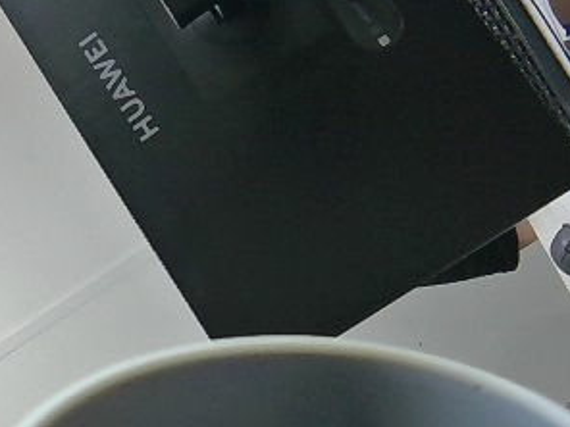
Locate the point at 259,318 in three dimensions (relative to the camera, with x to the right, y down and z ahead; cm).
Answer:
(-2.0, 8.1, 68.9)

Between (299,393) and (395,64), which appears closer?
(299,393)

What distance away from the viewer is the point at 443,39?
73.5 cm

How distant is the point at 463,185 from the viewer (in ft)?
2.320

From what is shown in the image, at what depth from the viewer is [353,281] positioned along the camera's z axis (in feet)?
2.270

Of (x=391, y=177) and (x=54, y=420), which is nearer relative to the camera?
(x=54, y=420)

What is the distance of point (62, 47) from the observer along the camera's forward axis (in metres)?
0.746

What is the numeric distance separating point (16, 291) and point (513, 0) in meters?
2.016

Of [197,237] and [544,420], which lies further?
[197,237]

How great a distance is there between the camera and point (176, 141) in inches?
28.50

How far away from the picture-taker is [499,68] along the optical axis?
0.728m

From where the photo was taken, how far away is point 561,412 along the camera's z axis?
0.415 ft

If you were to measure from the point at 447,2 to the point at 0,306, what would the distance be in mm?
2186

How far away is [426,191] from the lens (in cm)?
70.7

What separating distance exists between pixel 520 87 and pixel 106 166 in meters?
0.333

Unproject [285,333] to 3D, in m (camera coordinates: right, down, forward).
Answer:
(0.001, 0.093, 0.685)

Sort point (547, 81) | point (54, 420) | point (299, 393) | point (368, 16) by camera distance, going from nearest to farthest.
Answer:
point (54, 420), point (299, 393), point (368, 16), point (547, 81)

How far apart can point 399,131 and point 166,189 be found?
189mm

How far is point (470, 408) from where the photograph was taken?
134 millimetres

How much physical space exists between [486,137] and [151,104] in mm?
267

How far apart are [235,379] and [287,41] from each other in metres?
0.624

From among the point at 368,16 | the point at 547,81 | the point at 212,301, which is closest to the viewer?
the point at 212,301

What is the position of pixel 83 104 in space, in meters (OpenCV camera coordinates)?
(-0.166, -0.090, 0.736)
